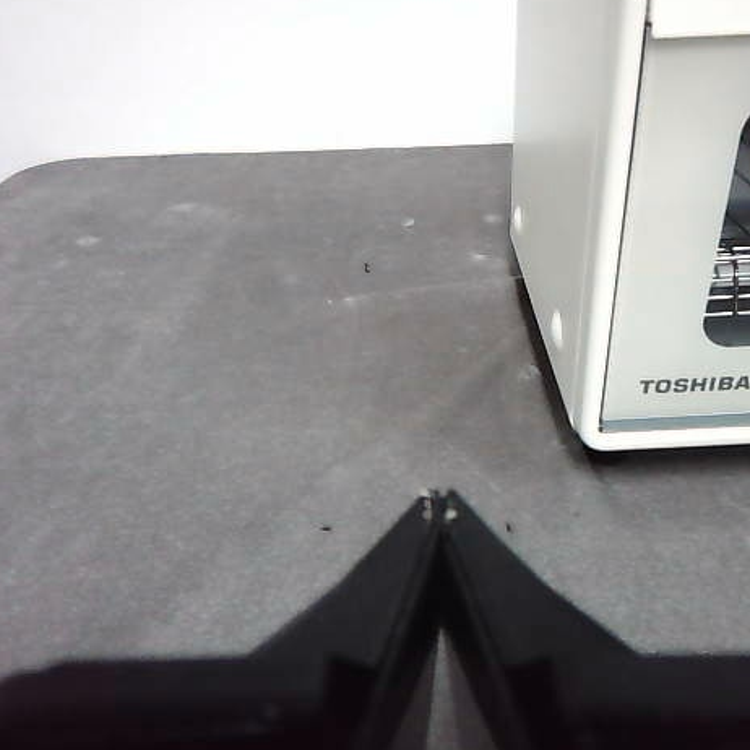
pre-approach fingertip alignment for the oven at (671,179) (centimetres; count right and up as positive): [7, 4]
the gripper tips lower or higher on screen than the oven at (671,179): lower
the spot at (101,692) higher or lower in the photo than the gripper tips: lower
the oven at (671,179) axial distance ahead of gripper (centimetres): 13
